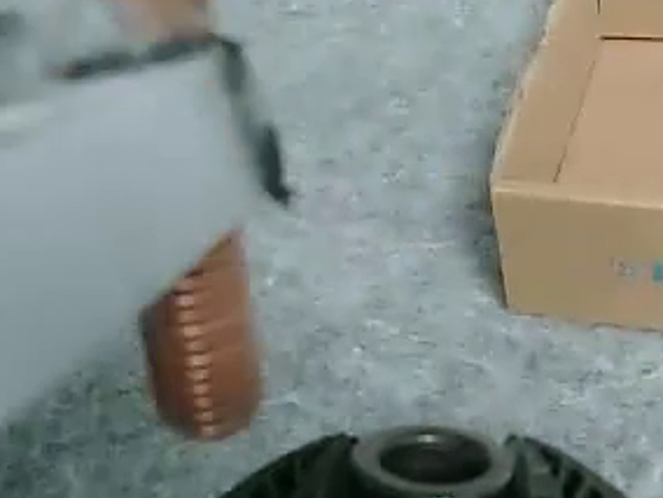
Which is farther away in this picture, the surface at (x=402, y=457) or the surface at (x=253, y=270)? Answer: The surface at (x=253, y=270)
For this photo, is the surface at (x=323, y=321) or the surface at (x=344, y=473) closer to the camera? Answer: The surface at (x=344, y=473)
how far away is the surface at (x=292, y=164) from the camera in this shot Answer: Around 37.9 centimeters
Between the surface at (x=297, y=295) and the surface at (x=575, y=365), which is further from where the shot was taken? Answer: The surface at (x=297, y=295)
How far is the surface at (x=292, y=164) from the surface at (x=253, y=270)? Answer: Around 5.3 centimeters
